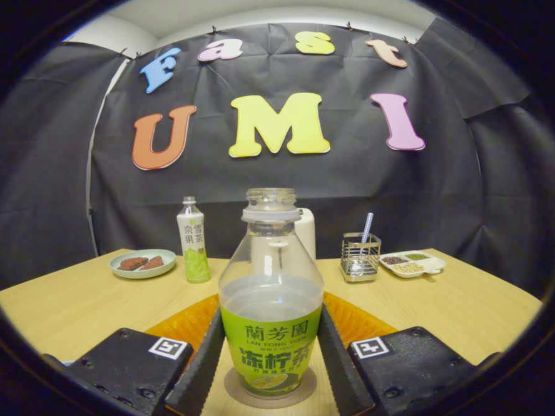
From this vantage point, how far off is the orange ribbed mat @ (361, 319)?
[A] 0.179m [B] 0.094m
B
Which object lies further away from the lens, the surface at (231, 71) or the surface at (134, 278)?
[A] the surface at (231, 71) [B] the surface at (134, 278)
A
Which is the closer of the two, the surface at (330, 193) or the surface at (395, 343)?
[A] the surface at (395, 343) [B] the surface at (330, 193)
A
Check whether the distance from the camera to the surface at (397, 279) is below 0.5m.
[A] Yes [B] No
A
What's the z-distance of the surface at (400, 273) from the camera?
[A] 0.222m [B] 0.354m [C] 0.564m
B
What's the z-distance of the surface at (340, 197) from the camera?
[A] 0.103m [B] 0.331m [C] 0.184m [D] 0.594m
D
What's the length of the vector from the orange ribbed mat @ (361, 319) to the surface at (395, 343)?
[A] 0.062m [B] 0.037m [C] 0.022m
B
